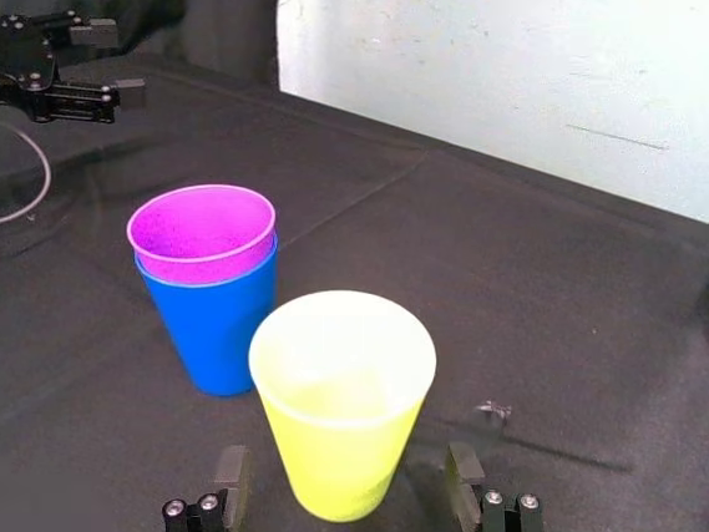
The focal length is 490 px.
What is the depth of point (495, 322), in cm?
30.1
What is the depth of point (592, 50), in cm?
60.1
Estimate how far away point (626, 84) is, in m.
0.592
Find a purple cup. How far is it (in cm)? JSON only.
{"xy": [208, 232], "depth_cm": 24.8}
